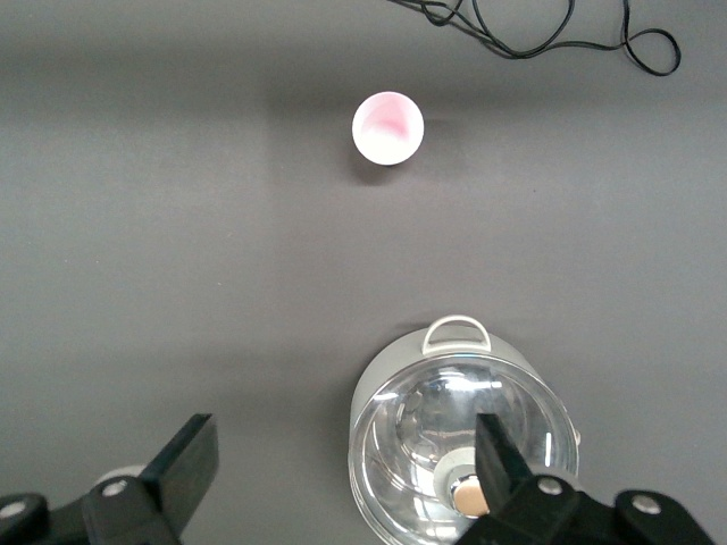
Prompt: what is distance of the spot at pixel [595, 44] to the camera
Answer in inches. Reply in plain English.
Response: Depth: 21.3 inches.

Prompt: What is the depth value of the spot at pixel [74, 227], in inches? Reply in plain English.
Response: 22.6 inches, roughly.

Prompt: What's the camera's distance to the spot at pixel [69, 105], in inches? Reply in plain English.
Response: Somewhere near 22.0 inches.

Prompt: what is distance of the spot at pixel [178, 410] to the camera
Answer in inches. Reply in plain English.
Response: Depth: 23.5 inches.

Prompt: From where this photo was taken, how far away is the spot at pixel [36, 223], in inches? Reply in plain English.
Response: 22.6 inches from the camera.

Prompt: depth from camera for the spot at pixel [118, 341]
Answer in inches. Reply in plain English.
Response: The depth is 23.1 inches.

